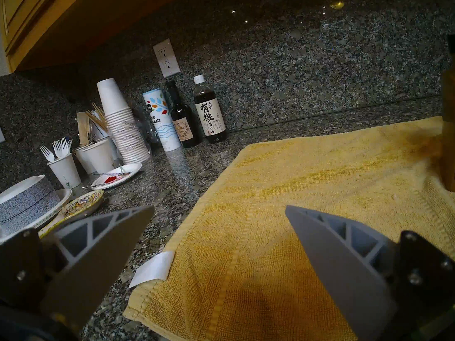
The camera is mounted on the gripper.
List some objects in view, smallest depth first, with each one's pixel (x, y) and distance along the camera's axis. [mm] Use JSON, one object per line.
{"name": "patterned yellow dish", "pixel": [82, 207], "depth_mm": 419}
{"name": "soy sauce bottle", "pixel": [208, 109], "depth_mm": 586}
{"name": "white plate", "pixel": [132, 168], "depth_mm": 604}
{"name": "white paper cup", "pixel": [64, 169], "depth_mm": 611}
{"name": "white paper cup", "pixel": [113, 100], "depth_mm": 617}
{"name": "white plastic fork", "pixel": [48, 154], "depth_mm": 628}
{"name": "white paper cup", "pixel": [99, 153], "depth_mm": 630}
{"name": "dark glass bottle", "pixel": [184, 122], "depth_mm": 636}
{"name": "stack of paper bowls", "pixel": [132, 147], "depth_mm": 657}
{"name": "white paper cup", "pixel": [83, 158], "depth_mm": 676}

